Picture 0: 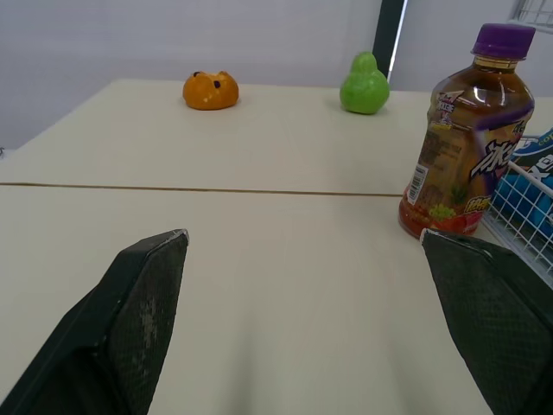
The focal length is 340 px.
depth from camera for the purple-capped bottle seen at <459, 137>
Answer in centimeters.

Around 22.0 cm

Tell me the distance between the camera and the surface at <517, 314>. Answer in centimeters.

Around 6.4 cm

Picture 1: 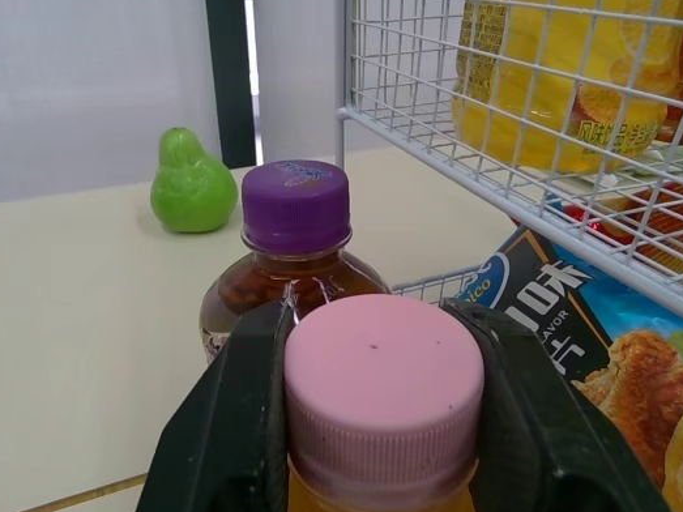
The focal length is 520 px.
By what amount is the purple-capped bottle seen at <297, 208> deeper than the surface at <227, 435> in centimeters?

Around 7.0 cm

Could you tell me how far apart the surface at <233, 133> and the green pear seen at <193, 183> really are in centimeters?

Around 30.0 cm

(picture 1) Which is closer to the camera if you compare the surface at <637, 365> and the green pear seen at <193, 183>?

The surface at <637, 365>

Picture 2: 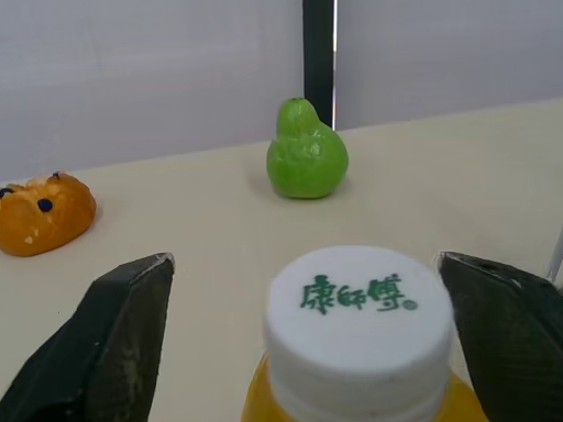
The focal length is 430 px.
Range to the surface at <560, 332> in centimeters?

Around 6.3 cm

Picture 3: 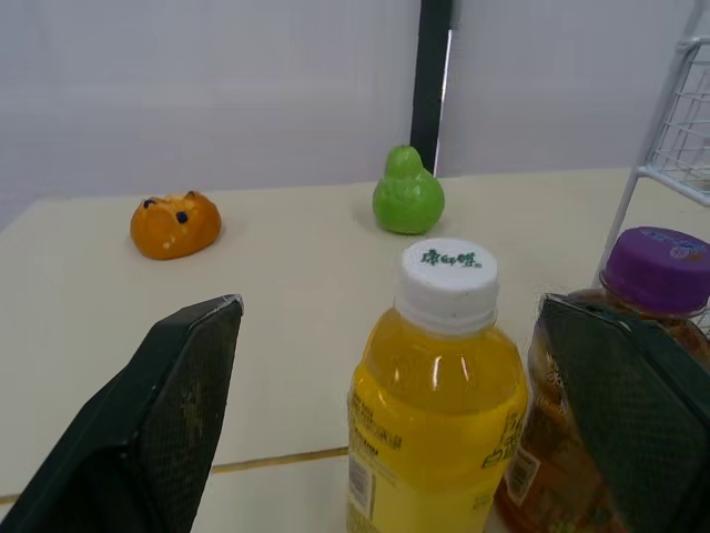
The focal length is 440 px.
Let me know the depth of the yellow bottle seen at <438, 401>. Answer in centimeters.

Around 12.3 cm

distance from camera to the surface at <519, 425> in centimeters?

Around 13.6 cm

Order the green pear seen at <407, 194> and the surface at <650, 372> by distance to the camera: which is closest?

The surface at <650, 372>

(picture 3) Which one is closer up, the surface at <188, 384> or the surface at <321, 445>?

The surface at <188, 384>

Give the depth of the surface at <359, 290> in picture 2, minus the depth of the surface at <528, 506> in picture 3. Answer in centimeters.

-11.4 cm

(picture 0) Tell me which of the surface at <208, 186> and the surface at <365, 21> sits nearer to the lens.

The surface at <208, 186>

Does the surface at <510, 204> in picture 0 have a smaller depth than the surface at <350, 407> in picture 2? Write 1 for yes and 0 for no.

0

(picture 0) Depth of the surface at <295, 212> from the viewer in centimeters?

Around 29.4 cm

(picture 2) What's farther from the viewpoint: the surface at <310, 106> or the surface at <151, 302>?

The surface at <310, 106>

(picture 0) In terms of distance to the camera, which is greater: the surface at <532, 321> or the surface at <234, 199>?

The surface at <234, 199>

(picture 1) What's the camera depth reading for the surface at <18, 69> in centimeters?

Around 58.8 cm

